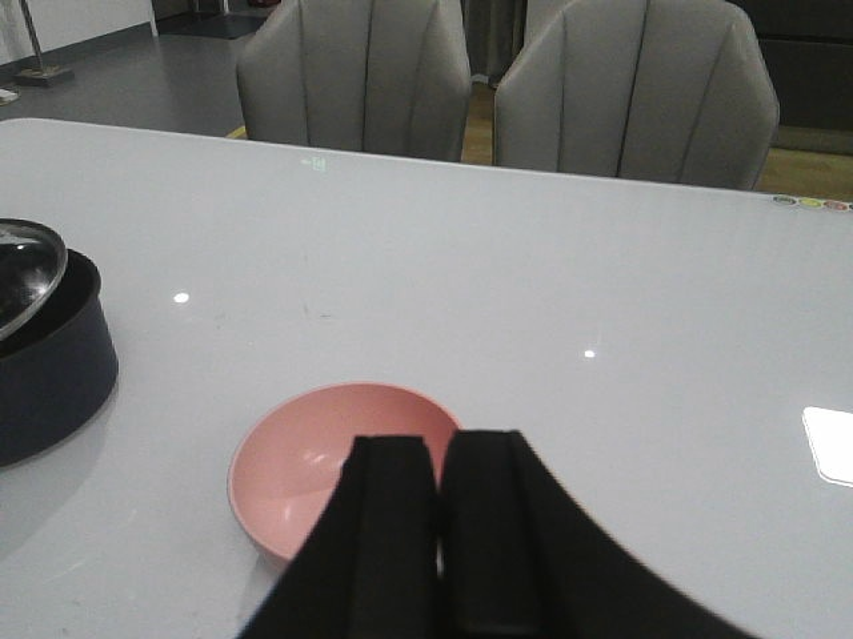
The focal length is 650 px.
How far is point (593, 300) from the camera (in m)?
0.607
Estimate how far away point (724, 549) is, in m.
0.388
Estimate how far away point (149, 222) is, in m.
0.763
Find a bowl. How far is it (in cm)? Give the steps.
Position in the image: (288, 459)
Endpoints: (233, 510), (431, 400)
Size in pixels = √((431 - 233)² + (510 - 400)²) = 227 px
Real size ≈ 13.0 cm
Distance from the camera = focal length × real size / size in pixels = 650 × 13.0 / 227 = 37.2 cm
